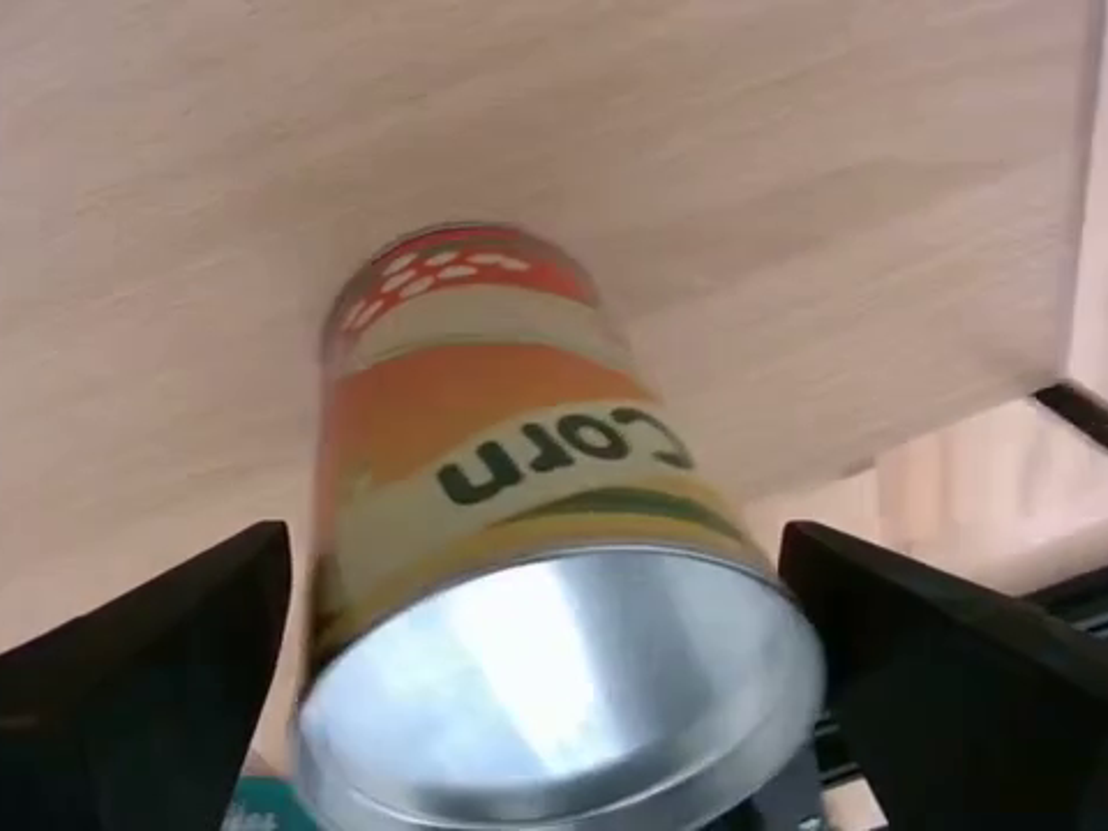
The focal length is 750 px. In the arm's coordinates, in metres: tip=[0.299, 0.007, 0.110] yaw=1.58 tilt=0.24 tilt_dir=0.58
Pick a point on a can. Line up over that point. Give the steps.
Can: pixel (566, 677)
Going straight down, the gripper lands at: (550, 548)
Error right in the image ~ -0.003 m
Error up in the image ~ 0.003 m
Image right, in the arm's axes = (cos(yaw), sin(yaw)) = (cos(1.58), sin(1.58)) = (-0.009, 1.000)
Image up, in the arm's axes = (-sin(yaw), cos(yaw)) = (-1.000, -0.009)
Move = error right * image right + error up * image up = -0.003 * (-0.009, 1.000) + 0.003 * (-1.000, -0.009) = (-0.003, -0.003) m
Goal = tip + move = (0.299, 0.007) + (-0.003, -0.003) = (0.296, 0.004) m
Length of the move = sqrt((-0.003)**2 + (-0.003)**2) = 0.004 m
Already lined up (within 0.02 m)? 0.004 < 0.02, so yes
